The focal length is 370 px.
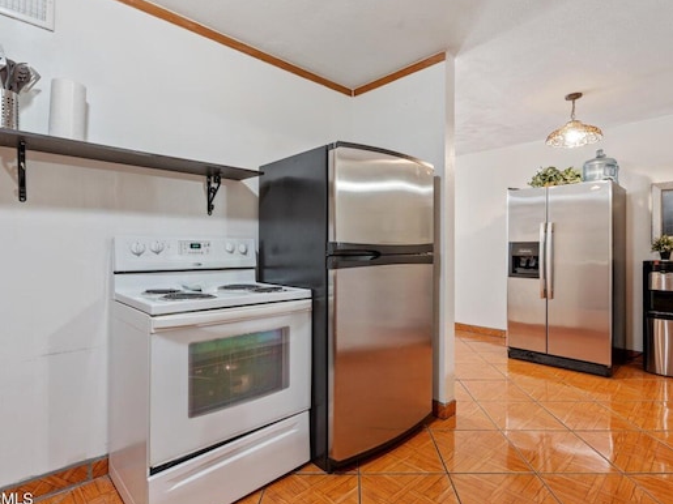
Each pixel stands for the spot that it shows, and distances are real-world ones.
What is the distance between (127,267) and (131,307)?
0.37 metres

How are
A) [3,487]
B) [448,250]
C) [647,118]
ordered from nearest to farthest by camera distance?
[3,487] → [448,250] → [647,118]

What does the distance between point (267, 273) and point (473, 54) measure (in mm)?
2008

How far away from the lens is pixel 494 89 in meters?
2.97

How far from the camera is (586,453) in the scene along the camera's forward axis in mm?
1958

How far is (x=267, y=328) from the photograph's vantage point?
172cm

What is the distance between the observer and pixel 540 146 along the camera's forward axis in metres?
4.25

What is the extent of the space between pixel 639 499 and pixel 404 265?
58.2 inches

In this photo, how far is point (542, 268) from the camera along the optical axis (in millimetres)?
3453

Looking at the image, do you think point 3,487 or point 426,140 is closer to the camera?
point 3,487

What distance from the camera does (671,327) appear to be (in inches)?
121

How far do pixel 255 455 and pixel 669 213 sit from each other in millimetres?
4124

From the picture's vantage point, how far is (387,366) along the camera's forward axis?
201 cm

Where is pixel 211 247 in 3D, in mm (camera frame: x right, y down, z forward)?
(-713, -28, 2158)

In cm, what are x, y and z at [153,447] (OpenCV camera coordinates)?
(-67, 72, 141)

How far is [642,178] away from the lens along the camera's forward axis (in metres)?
3.54

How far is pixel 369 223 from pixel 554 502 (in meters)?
1.51

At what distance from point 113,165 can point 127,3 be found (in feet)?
2.76

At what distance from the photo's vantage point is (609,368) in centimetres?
313

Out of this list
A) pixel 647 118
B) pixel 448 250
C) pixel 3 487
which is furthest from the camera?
pixel 647 118

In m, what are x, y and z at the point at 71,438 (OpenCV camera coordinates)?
(-1.22, 0.86, 1.79)

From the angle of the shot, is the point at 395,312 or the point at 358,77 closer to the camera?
the point at 395,312

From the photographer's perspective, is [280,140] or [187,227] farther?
[280,140]
